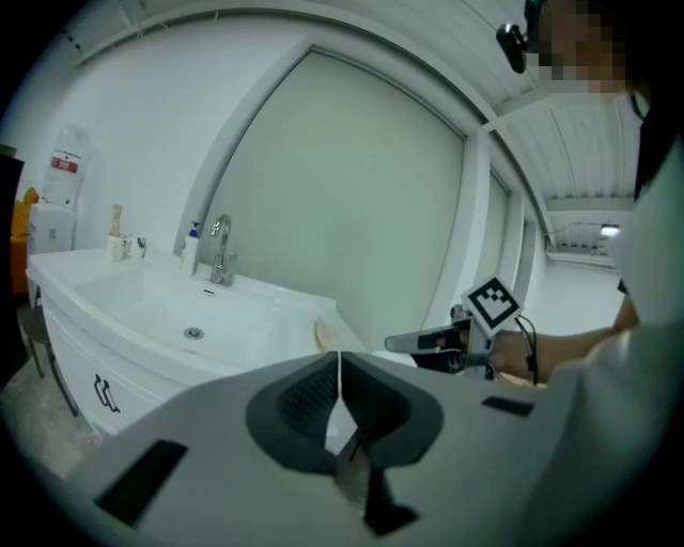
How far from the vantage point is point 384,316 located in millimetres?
1020

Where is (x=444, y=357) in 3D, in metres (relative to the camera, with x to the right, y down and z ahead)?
(0.134, 0.111, 0.177)

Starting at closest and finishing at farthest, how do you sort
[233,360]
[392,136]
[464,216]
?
[233,360]
[392,136]
[464,216]

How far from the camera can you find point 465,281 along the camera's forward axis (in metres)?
1.021

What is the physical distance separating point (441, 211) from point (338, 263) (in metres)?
0.909

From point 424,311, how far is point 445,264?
15.82 inches

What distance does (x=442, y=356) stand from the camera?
0.177 meters

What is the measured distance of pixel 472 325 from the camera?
150mm

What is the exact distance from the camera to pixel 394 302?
1033 millimetres

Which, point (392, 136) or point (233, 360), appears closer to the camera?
point (233, 360)

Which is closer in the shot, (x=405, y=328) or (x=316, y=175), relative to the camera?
(x=316, y=175)

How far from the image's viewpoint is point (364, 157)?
844 millimetres

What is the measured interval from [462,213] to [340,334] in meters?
1.318

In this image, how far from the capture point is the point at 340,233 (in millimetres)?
863

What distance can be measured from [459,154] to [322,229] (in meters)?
1.489

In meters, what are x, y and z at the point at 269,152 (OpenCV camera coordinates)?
(-0.382, -0.644, 0.692)

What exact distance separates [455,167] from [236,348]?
1890 mm

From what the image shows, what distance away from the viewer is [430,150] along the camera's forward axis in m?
0.980

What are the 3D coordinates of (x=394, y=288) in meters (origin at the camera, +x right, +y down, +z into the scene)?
(0.345, 0.102, 1.017)

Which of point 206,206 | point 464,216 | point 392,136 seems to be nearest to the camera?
point 206,206

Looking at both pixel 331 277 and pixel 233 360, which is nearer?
pixel 233 360

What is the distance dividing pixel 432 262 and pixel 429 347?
3.549 feet

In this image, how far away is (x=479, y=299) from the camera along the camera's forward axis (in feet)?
0.516
